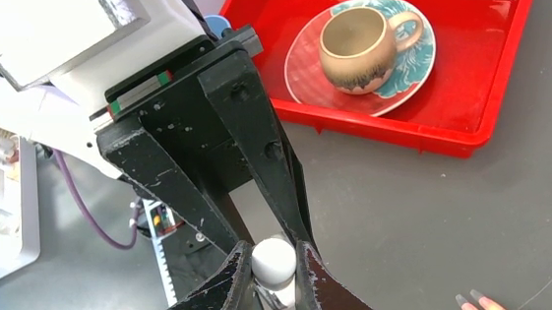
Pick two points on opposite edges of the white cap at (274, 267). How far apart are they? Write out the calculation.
Physical size ≈ 1.7 cm
Edges: (274, 238), (274, 289)
Size in pixels = 289 - 238 = 51 px
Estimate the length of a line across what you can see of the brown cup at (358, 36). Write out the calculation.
Physical size ≈ 10.2 cm
Edges: (332, 16), (394, 64)
Size in pixels = √((394 - 332)² + (64 - 16)²) = 78 px
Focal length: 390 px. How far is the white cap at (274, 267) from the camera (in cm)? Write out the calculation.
Distance from the camera = focal length · physical size / size in pixels = 390 · 1.7 / 51 = 13.0 cm
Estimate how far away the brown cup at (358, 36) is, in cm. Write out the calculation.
Distance from the camera = focal length · physical size / size in pixels = 390 · 10.2 / 78 = 51.0 cm
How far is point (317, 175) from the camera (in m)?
0.545
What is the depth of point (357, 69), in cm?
47.8
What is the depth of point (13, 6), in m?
0.099
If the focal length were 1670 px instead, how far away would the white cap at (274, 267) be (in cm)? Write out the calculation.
Distance from the camera = focal length · physical size / size in pixels = 1670 · 1.7 / 51 = 55.7 cm
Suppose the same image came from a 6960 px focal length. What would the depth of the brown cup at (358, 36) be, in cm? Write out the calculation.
Distance from the camera = focal length · physical size / size in pixels = 6960 · 10.2 / 78 = 910.2 cm
